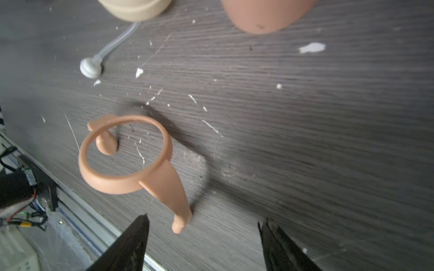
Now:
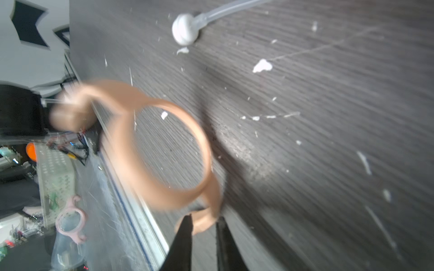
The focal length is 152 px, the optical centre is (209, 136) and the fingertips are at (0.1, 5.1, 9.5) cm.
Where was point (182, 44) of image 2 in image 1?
[93, 78]
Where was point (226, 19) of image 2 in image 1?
[113, 53]
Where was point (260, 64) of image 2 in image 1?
[137, 71]
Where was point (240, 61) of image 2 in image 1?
[128, 74]
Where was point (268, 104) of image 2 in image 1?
[149, 91]
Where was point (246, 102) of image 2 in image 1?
[139, 97]
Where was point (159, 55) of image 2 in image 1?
[83, 93]
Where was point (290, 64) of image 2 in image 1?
[149, 65]
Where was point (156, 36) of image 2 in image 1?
[77, 80]
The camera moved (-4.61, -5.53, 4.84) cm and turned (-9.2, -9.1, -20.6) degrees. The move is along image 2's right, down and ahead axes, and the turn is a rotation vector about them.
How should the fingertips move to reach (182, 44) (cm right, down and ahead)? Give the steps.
Match in image 1: (93, 78)
Lens distortion: small
Without the rotation = (93, 78) rotated by (9.2, 9.1, 20.6) degrees = (149, 21)
Shift in x = 149 - 182 = -33 px
Pixels from centre = 149 - 209 = -60 px
Depth = (focal length * move right - pixels from centre * move ahead) / shift = (152 * (-4.61) - (-60) * 4.84) / (-33) = (-700.72 - (-290.4)) / (-33) = -410.32 / (-33) = 12.4 cm
Right of the camera ~ -2.2 cm
Down from the camera ~ -7.0 cm
Offset = (right, down, depth) - fingertips = (-2.2, -7.0, 12.4) - (0.1, 5.1, 9.5) = (-2.3, -12.1, 2.9) cm
Between the fingers? no
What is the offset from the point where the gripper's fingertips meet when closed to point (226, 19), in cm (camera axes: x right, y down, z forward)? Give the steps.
Match in image 1: (113, 53)
Lens distortion: small
Without the rotation = (113, 53) rotated by (9.2, 9.1, 20.6) degrees = (174, -1)
Shift in x = 174 - 226 = -52 px
Pixels from centre = 174 - 209 = -35 px
Depth = (focal length * move right - pixels from centre * move ahead) / shift = (152 * (-4.61) - (-35) * 4.84) / (-52) = (-700.72 - (-169.4)) / (-52) = -531.32 / (-52) = 10.2 cm
Right of the camera ~ 1.2 cm
Down from the camera ~ -7.4 cm
Offset = (right, down, depth) - fingertips = (1.2, -7.4, 10.2) - (0.1, 5.1, 9.5) = (1.1, -12.5, 0.7) cm
Between the fingers? no
